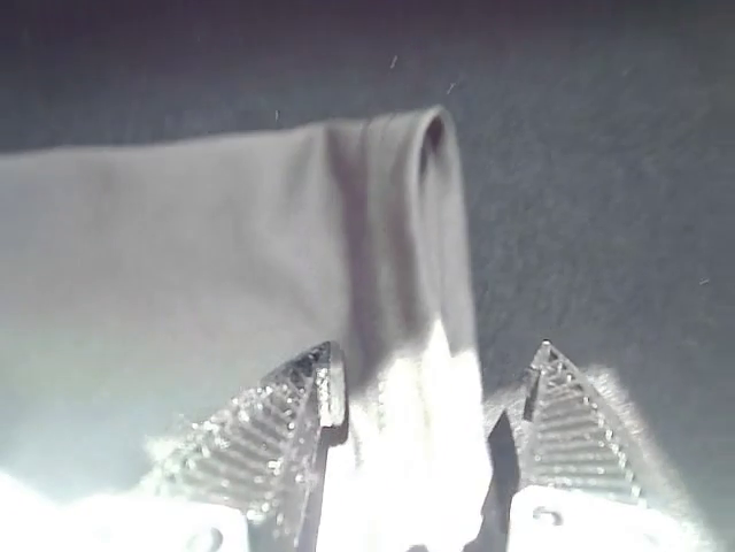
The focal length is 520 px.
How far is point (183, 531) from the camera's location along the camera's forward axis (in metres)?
0.07

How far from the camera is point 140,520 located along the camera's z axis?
0.07 meters

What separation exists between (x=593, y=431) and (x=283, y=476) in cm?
5.5

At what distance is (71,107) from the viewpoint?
16.4 centimetres

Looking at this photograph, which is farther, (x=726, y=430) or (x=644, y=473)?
(x=726, y=430)

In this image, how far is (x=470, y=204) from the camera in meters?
0.18

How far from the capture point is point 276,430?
0.10m

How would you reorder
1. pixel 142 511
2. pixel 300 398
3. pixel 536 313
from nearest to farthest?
pixel 142 511
pixel 300 398
pixel 536 313

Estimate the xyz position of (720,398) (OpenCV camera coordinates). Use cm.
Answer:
(13.1, 4.7, 19.0)

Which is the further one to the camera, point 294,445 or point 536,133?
point 536,133

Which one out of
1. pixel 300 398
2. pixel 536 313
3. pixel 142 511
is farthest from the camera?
pixel 536 313

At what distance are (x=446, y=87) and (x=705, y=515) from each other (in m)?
0.18

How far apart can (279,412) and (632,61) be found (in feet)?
0.66

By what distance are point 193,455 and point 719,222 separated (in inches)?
8.32

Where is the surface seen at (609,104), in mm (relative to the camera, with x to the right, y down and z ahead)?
(97, -64, 205)

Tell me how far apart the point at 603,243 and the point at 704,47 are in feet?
0.35

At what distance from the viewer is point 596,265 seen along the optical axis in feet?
0.62

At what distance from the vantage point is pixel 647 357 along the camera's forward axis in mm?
187

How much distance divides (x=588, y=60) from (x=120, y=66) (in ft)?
0.57

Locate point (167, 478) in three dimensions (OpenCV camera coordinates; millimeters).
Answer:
(-30, 32, 81)

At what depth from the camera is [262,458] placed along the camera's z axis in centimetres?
8.8

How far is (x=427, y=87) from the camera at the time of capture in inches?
7.49

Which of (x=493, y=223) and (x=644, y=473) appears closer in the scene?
(x=644, y=473)
